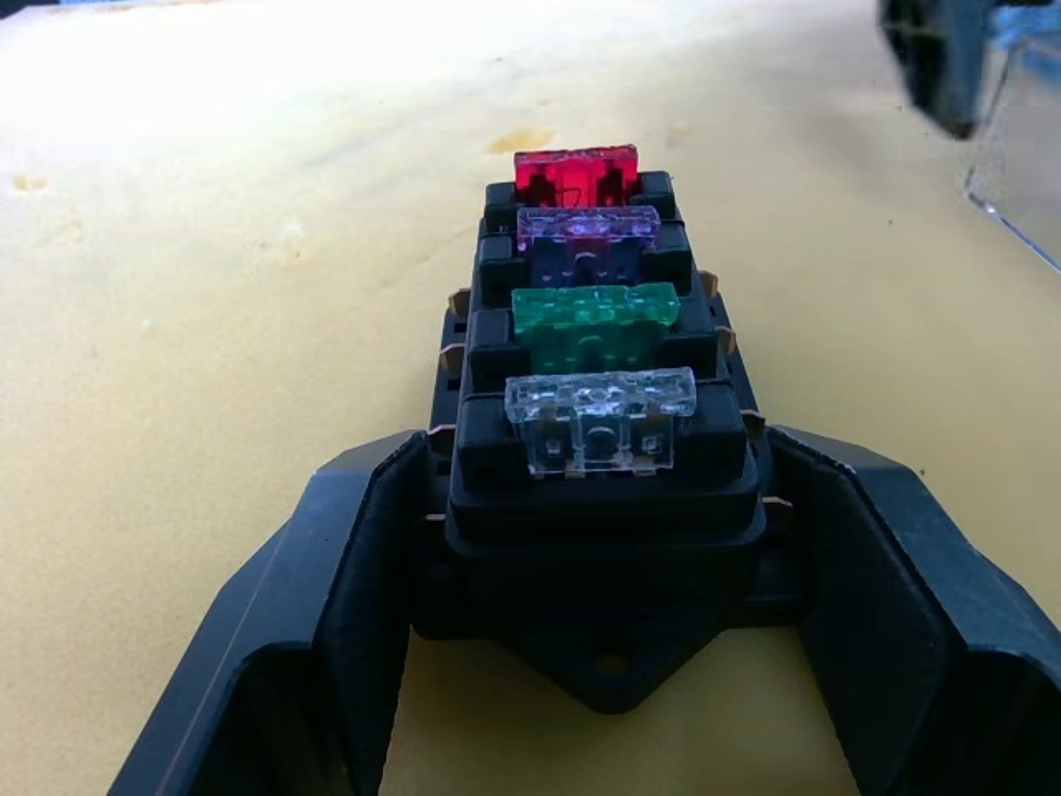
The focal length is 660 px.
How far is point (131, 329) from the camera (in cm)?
15.4
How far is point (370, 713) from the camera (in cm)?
6.7
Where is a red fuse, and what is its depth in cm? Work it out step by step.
Location: (561, 178)
Endpoints: (516, 182), (635, 174)
Size in the image = √((635 - 516)² + (182 - 174)²) = 119 px
Real size ≈ 2.2 cm
Distance = focal length × real size / size in the image = 660 × 2.2 / 119 = 12.2 cm
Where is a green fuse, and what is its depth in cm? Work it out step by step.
Location: (602, 327)
Endpoints: (515, 332), (671, 325)
Size in the image = √((671 - 515)² + (332 - 325)²) = 156 px
Real size ≈ 2.0 cm
Distance = focal length × real size / size in the image = 660 × 2.0 / 156 = 8.5 cm
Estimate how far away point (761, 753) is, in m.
0.082
